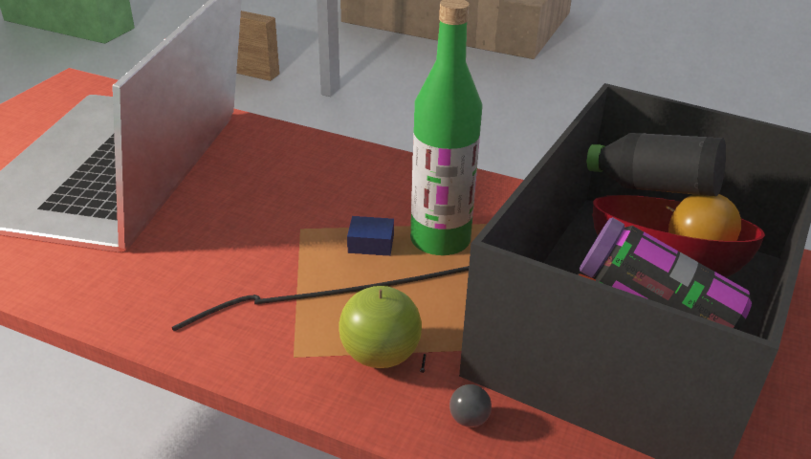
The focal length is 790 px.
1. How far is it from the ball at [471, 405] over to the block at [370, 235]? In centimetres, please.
29.0 cm.
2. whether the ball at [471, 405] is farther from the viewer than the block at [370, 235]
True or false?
False.
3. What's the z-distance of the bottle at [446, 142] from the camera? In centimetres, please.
87.0 cm.
